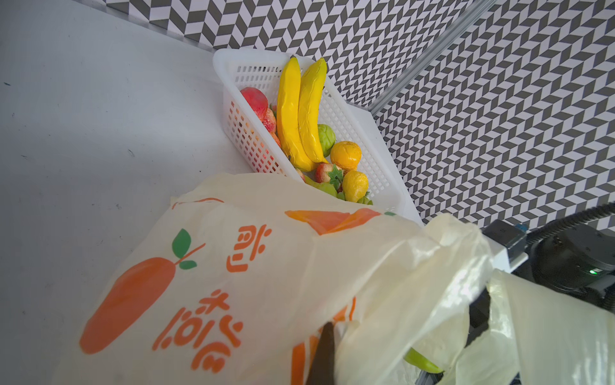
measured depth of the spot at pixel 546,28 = 0.56 m
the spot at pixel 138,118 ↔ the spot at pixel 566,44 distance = 0.92 m
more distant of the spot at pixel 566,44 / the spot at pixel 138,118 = The spot at pixel 566,44
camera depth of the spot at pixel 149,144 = 0.28 m
